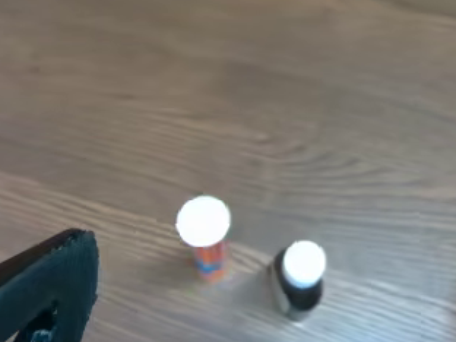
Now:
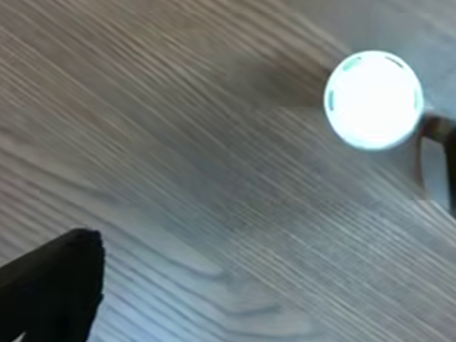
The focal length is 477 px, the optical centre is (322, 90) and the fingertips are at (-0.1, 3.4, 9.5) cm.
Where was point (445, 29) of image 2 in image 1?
[265, 207]
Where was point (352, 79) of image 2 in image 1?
[189, 211]
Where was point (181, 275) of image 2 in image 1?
out of view
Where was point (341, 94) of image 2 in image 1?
[182, 220]
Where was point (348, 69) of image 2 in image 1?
[187, 208]
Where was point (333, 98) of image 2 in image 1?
[178, 224]
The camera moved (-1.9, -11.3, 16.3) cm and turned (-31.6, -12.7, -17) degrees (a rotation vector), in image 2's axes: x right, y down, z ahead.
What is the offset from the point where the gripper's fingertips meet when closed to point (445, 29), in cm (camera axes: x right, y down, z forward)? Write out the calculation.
Same point in image 1: (265, 207)
Lens distortion: small
Without the rotation = (265, 207) rotated by (31.6, 12.7, 17) degrees = (380, -67)
Parallax in y = -67 − 29 = -96 px
Pixels from centre = -67 − 90 = -157 px
Depth = (focal length × move down − pixels from centre × move ahead) ÷ parallax = (477 × (-11.3) − (-157) × 16.3) ÷ (-96) = (-5390.1 − (-2559.1)) ÷ (-96) = -2831 ÷ (-96) = 29.5 cm
Right of the camera = (x − centre x) × depth ÷ focal length = (445 − 322) × 29.5 ÷ 477 = 7.6 cm
Down from the camera = (y − centre y) × depth ÷ focal length = (29 − 90) × 29.5 ÷ 477 = -3.8 cm
From the fingertips = (right, down, depth) − fingertips = (7.6, -3.8, 29.5) − (-0.1, 3.4, 9.5) = (7.7, -7.2, 20.0) cm
Between the fingers? no
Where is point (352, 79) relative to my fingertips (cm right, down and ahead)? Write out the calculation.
Same point in image 1: (189, 211)
Lens distortion: small
Without the rotation = (189, 211) rotated by (31.6, 12.7, 17) degrees = (307, -85)
Parallax in y = -85 − 79 = -164 px
Pixels from centre = -85 − 90 = -175 px
Depth = (focal length × move down − pixels from centre × move ahead) ÷ parallax = (477 × (-11.3) − (-175) × 16.3) ÷ (-164) = (-5390.1 − (-2852.5)) ÷ (-164) = -2537.6 ÷ (-164) = 15.5 cm
Right of the camera = (x − centre x) × depth ÷ focal length = (352 − 322) × 15.5 ÷ 477 = 1.0 cm
Down from the camera = (y − centre y) × depth ÷ focal length = (79 − 90) × 15.5 ÷ 477 = -0.4 cm
From the fingertips = (right, down, depth) − fingertips = (1.0, -0.4, 15.5) − (-0.1, 3.4, 9.5) = (1.1, -3.8, 6.0) cm
Between the fingers? no
